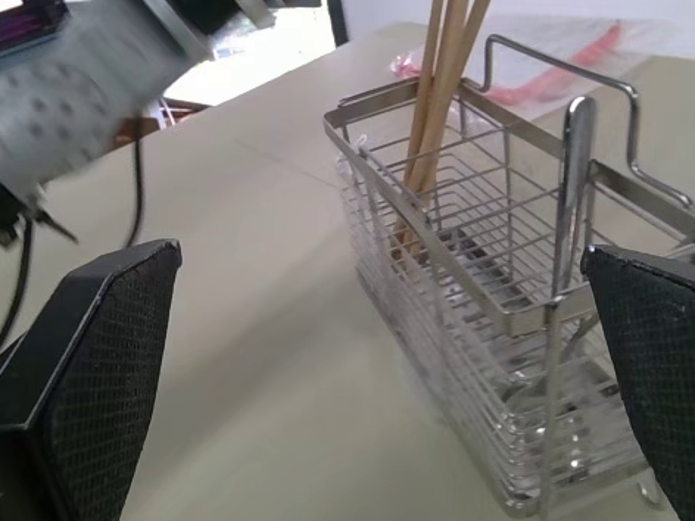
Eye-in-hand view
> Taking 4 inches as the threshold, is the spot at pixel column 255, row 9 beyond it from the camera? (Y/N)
Y.
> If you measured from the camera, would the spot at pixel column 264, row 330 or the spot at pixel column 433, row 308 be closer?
The spot at pixel column 433, row 308.
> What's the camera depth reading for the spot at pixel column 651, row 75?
23.9 inches.
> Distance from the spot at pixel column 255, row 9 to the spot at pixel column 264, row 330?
9.1 inches.
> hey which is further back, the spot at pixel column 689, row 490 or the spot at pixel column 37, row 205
The spot at pixel column 37, row 205.
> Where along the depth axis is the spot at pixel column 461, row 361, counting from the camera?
10.8 inches.
